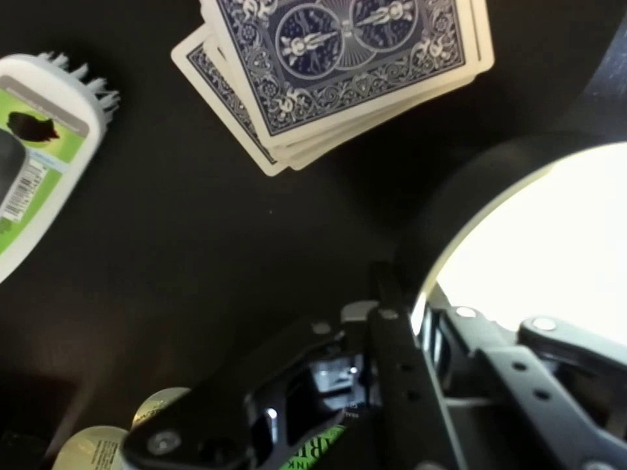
Q1. How do the spot at column 61, row 380 and the black bowl at column 600, row 254 compare, which is closer to the camera?
A1. the black bowl at column 600, row 254

Q2. Range to the spot at column 152, row 200?
A2. 21.1 cm

Q3. Can you tell me which is farther away, the spot at column 331, row 264 or the spot at column 295, row 38?
A3. the spot at column 331, row 264

Q4. How far back from the lens is the spot at column 226, row 20?
A4. 16.5 cm

Q5. Any idea how far the spot at column 295, row 38 is from the black bowl at column 600, row 254?
A5. 14.2 cm

Q6. So how far away from us is the spot at column 441, row 358 in this picture?
A6. 12.8 cm

Q7. From this vantage point, how far off is the spot at column 588, row 358?
A7. 10.8 cm

